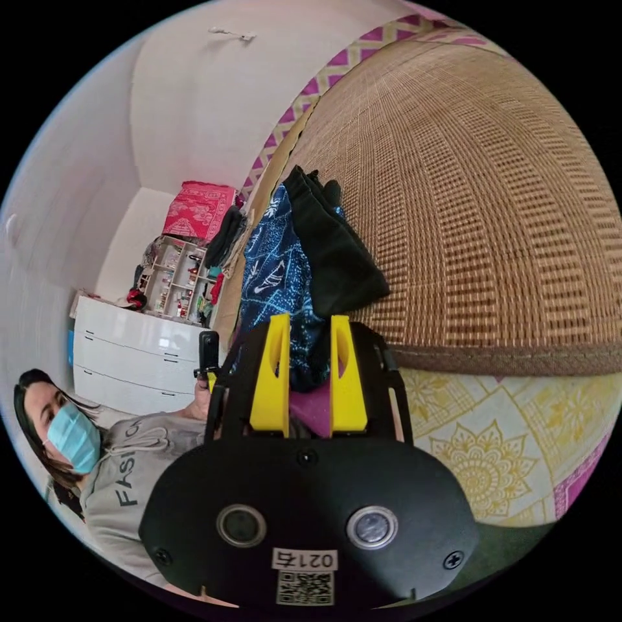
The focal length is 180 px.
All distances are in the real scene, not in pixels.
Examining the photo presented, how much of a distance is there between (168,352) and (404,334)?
9.469 ft

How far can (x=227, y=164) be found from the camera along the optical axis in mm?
1862

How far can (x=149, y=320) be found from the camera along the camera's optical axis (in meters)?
1.905

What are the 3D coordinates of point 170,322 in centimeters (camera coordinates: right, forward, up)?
(-197.4, 208.2, -5.4)

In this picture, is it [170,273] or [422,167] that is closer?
[422,167]

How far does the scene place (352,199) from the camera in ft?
0.823

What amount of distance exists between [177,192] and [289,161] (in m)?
3.326

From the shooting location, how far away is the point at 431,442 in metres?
0.109

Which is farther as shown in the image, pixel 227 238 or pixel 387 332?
pixel 227 238

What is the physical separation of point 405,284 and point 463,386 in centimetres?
10.0

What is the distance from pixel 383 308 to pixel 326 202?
224mm

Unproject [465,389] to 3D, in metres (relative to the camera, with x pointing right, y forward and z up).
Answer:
(0.109, 0.100, -0.051)

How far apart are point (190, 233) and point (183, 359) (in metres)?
1.878

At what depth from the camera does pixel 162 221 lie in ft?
7.818

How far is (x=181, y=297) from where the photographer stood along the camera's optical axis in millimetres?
2605

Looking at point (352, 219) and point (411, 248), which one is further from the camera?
point (352, 219)

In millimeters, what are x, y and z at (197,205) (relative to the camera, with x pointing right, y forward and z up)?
(-1840, 2233, 1767)

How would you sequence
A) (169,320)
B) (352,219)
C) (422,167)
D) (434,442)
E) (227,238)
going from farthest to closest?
(169,320), (227,238), (352,219), (422,167), (434,442)

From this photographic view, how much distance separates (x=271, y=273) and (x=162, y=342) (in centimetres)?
261.0

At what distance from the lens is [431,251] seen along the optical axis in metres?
0.139

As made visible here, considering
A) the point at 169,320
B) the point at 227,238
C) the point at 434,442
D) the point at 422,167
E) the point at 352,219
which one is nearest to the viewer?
the point at 434,442

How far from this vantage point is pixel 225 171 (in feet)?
6.556

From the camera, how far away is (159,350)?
1.991 meters
